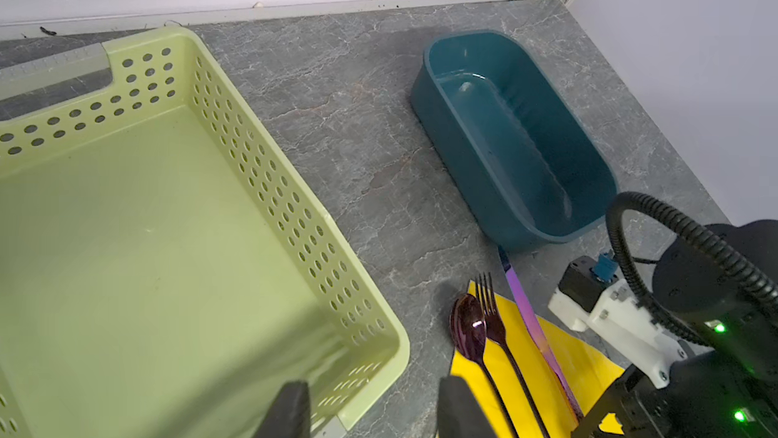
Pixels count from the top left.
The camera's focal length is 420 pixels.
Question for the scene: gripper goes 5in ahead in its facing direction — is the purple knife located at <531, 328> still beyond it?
Yes.

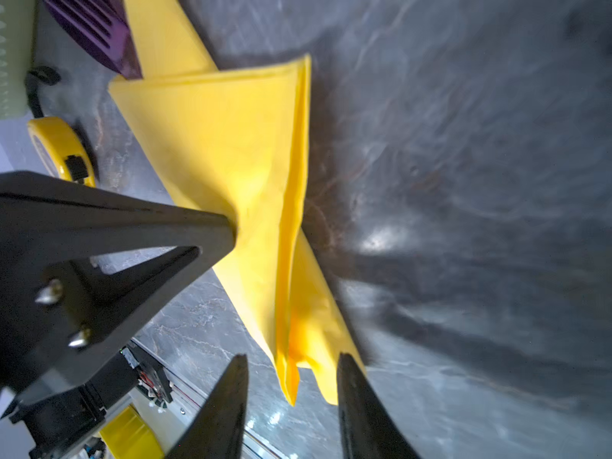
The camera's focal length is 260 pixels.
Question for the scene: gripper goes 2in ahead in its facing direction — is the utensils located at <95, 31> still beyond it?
Yes.

